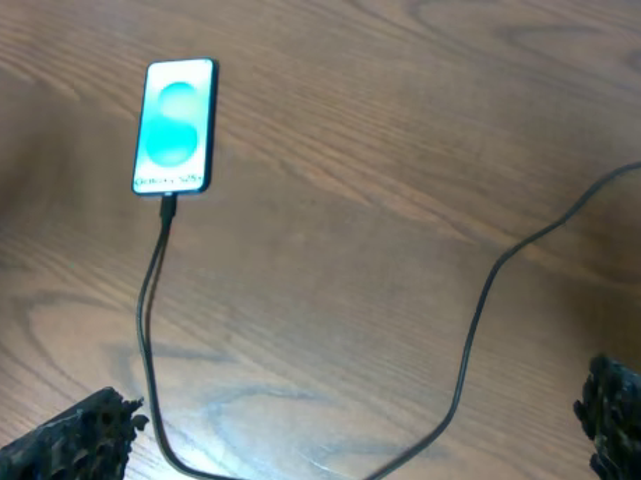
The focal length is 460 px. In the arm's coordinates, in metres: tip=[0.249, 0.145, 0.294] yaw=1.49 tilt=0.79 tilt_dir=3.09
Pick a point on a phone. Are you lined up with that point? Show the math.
Phone: pixel (172, 158)
Where the gripper would land if it went straight down: (349, 417)
Error right in the picture: about -0.175 m
Error up in the picture: about 0.242 m
Picture right, in the arm's axes = (cos(yaw), sin(yaw)) = (cos(1.49), sin(1.49)) = (0.081, 0.997)
Picture up, in the arm's axes = (-sin(yaw), cos(yaw)) = (-0.997, 0.081)
Move = error right * picture right + error up * picture up = -0.175 * (0.081, 0.997) + 0.242 * (-0.997, 0.081) = (-0.255, -0.155) m
Goal = tip + move = (0.249, 0.145) + (-0.255, -0.155) = (-0.006, -0.010) m
Distance to move = sqrt((-0.255)^2 + (-0.155)^2) = 0.298 m
Lined up (within 0.02 m)? 0.298 >= 0.02, so no
